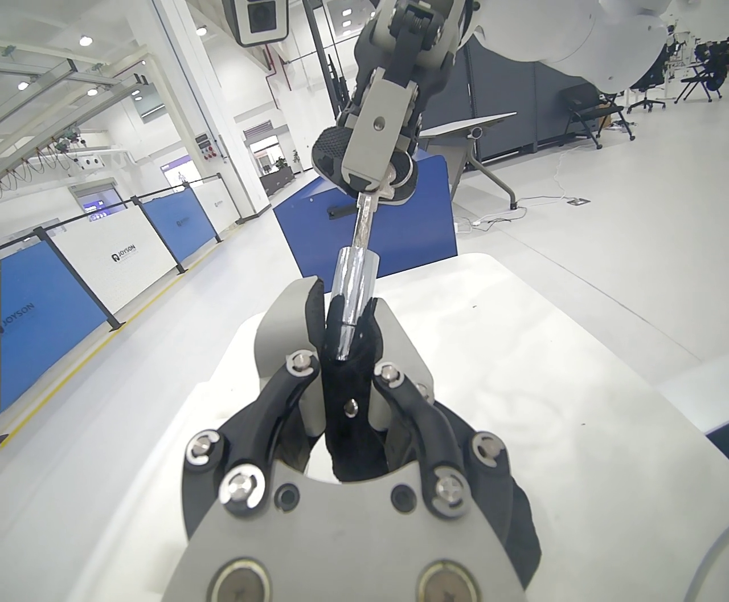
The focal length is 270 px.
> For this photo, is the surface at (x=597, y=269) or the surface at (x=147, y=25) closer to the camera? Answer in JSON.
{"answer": "surface at (x=597, y=269)"}
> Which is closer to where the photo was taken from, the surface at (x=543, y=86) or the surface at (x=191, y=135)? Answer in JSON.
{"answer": "surface at (x=543, y=86)"}
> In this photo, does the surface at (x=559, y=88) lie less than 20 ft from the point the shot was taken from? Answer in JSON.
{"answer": true}
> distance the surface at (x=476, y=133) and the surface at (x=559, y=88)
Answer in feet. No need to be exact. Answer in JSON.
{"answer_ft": 8}
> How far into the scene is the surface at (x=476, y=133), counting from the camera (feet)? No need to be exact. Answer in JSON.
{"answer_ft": 7}
